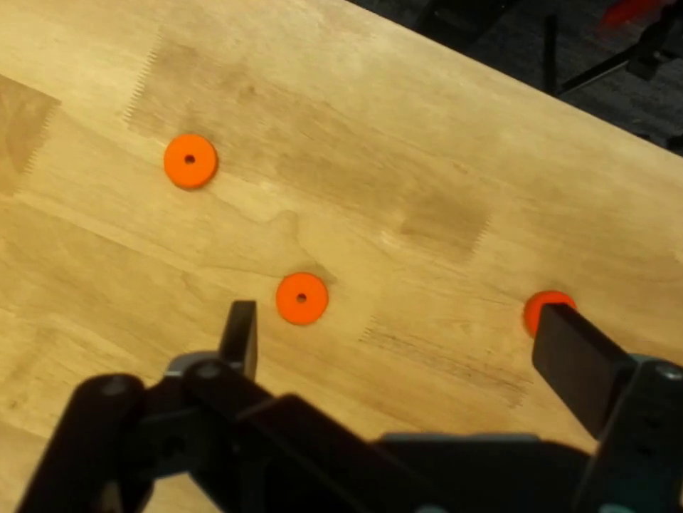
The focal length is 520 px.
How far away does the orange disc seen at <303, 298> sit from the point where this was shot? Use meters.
0.379
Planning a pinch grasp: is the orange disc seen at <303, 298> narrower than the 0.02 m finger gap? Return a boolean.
False
